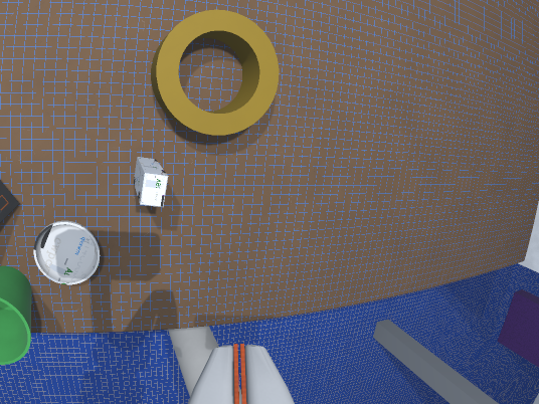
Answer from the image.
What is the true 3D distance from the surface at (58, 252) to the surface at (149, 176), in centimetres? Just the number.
15

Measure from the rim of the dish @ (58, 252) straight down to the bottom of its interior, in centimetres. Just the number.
1

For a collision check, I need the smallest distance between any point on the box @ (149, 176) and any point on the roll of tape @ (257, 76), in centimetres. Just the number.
4

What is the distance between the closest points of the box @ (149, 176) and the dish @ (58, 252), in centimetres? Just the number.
7

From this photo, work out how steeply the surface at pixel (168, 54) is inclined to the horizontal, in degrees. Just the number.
0

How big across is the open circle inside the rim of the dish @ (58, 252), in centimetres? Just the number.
6

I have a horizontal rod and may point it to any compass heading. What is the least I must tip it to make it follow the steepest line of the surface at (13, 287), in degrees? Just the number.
82

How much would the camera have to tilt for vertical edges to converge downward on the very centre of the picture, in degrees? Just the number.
28

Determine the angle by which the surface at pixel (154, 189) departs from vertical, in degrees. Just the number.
90

